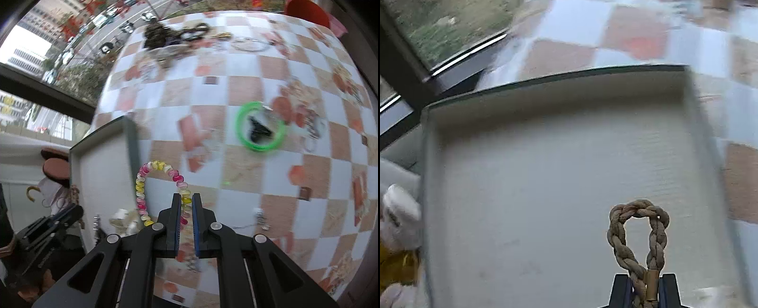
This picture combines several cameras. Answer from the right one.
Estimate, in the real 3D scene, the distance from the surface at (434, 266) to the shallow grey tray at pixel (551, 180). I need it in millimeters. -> Approximately 107 millimeters
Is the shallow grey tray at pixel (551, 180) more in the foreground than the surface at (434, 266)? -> No
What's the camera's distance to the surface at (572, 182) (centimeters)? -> Approximately 23.3 centimeters
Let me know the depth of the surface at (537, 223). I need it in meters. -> Approximately 0.225 meters
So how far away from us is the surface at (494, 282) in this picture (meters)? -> Approximately 0.212 meters
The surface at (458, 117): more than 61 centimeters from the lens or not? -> No
